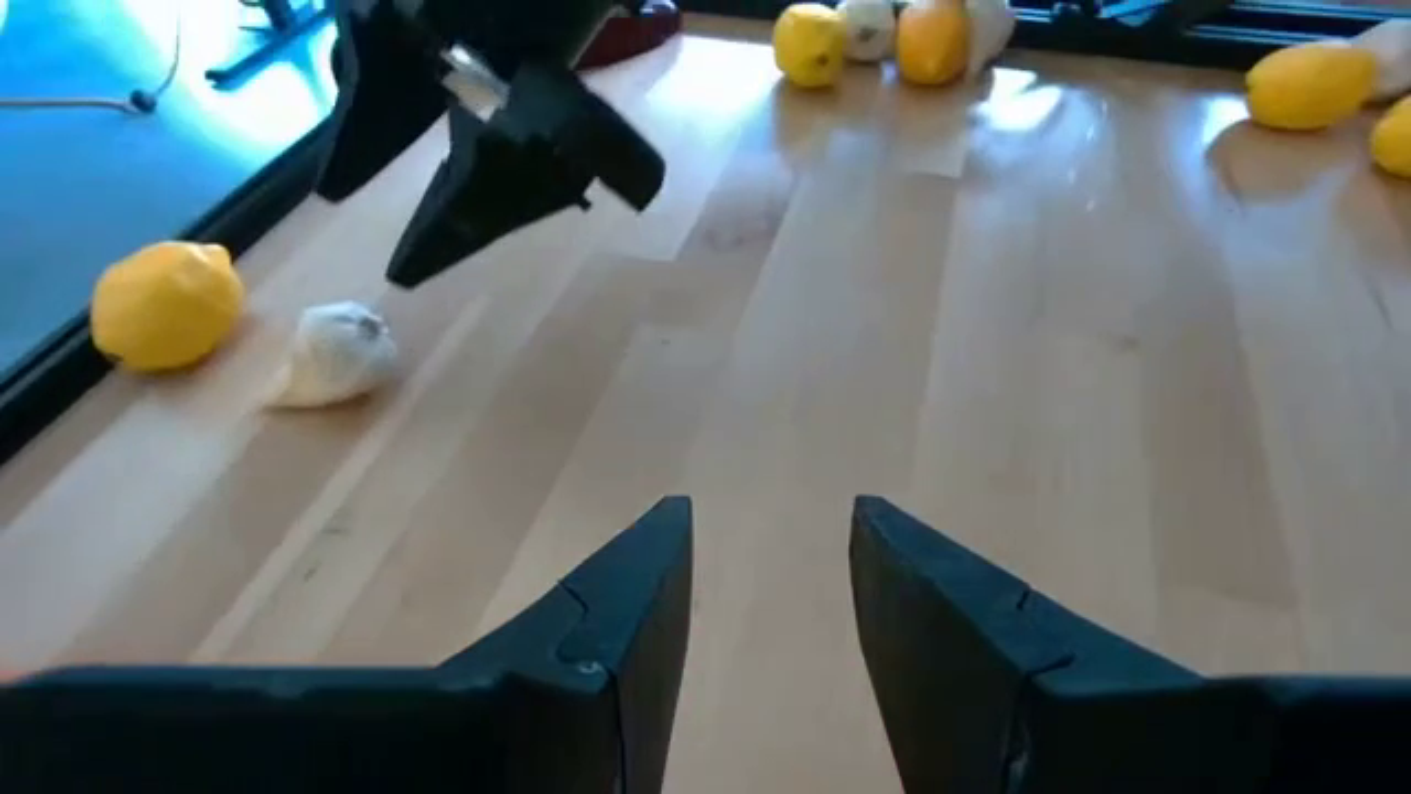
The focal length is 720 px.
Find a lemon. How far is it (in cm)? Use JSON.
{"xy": [168, 296], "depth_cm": 32.5}
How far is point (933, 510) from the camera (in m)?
0.286
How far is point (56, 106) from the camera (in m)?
2.280
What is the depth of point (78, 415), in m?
0.329
